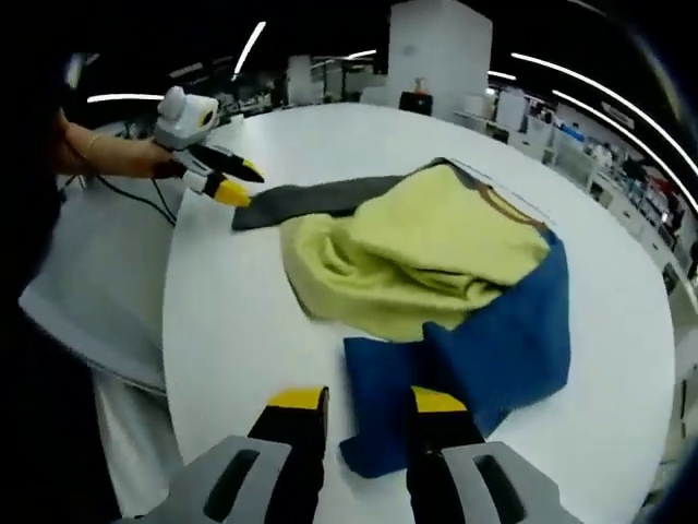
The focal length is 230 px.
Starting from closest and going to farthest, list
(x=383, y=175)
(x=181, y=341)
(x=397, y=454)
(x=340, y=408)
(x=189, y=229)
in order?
(x=397, y=454), (x=340, y=408), (x=181, y=341), (x=189, y=229), (x=383, y=175)

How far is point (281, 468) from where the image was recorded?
1.83 inches

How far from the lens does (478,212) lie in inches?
10.99

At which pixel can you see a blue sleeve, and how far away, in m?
(393,409), 0.122 m

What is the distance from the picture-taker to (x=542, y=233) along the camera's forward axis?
0.257 metres

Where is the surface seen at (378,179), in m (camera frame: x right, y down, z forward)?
(0.027, -0.155, 0.335)

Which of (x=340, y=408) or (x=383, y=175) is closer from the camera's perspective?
(x=340, y=408)

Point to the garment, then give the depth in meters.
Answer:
[425,262], 0.174 meters

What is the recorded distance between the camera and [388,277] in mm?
188

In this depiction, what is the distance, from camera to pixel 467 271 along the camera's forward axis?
0.173 meters

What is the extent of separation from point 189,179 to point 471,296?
12.65 inches

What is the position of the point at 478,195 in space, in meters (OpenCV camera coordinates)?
(0.183, -0.131, 0.314)

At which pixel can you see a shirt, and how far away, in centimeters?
(316, 200), 28.7 centimeters

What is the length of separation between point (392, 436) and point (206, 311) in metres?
0.181

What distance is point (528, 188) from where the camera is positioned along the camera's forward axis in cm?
37.7

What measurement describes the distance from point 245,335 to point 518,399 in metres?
0.204

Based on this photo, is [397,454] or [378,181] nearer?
[397,454]

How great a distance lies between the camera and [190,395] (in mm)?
124

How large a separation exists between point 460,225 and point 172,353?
33.0 cm

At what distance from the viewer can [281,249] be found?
229 millimetres
